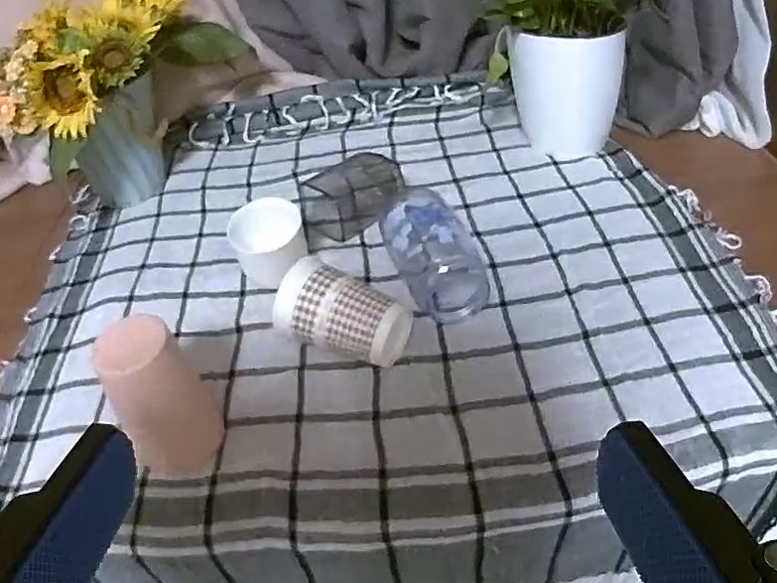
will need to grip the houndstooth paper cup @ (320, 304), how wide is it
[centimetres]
5.5 cm.
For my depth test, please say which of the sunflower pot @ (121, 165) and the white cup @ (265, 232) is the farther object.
The sunflower pot.
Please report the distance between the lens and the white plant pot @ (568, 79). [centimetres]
61.0 cm.
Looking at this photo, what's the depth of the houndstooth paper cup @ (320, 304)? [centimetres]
45.7 cm.
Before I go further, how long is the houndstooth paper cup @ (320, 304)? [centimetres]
10.6 cm.
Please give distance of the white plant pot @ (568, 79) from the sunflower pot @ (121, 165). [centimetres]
52.6 cm.
